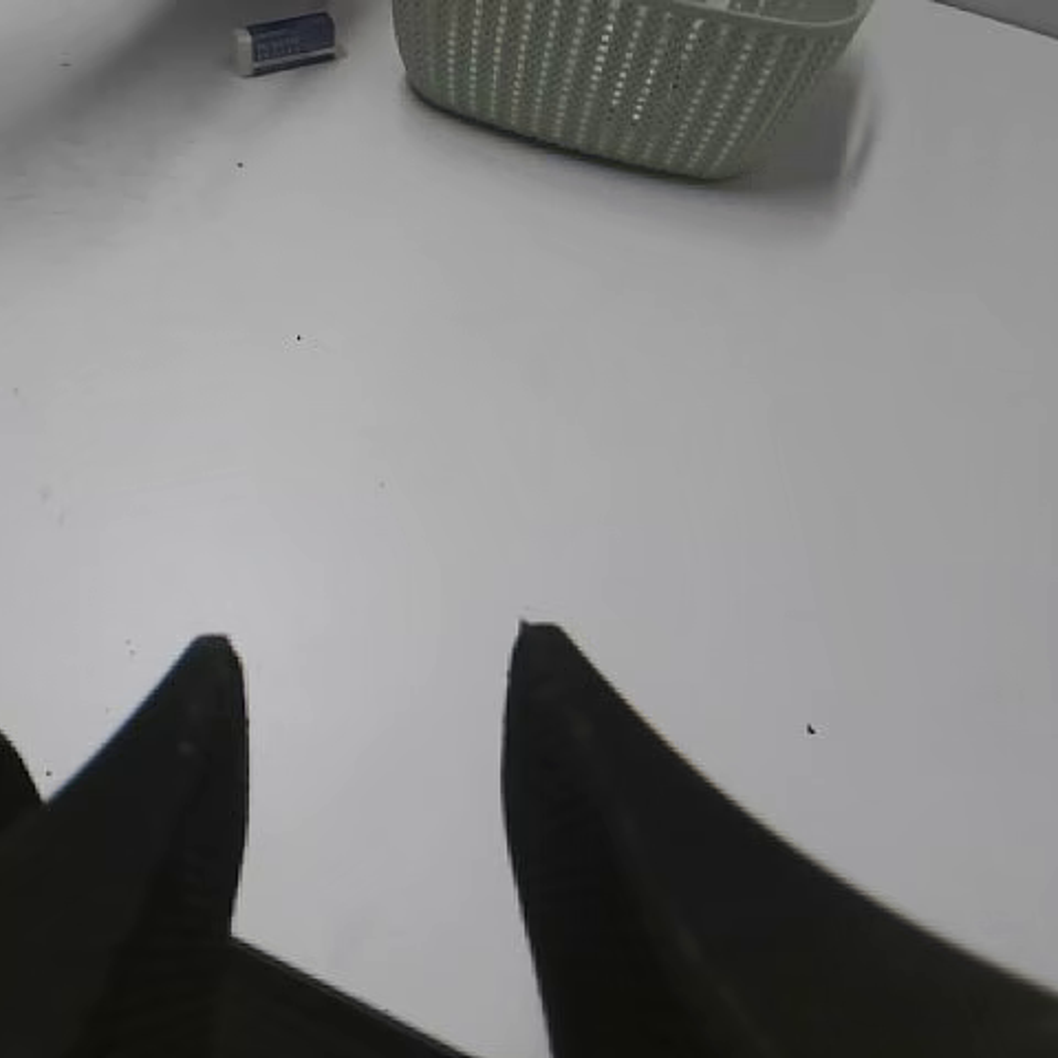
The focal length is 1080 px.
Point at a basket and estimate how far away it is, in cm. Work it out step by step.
Location: (679, 87)
Edges: (415, 89), (810, 89)
Size in the image = 810 - 415 = 395 px
Real size ~ 17.4 cm
Distance from the camera = focal length * real size / size in the image = 1080 * 17.4 / 395 = 47.6 cm
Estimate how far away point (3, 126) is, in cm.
49.2
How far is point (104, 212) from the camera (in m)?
0.47
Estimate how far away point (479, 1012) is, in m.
0.31
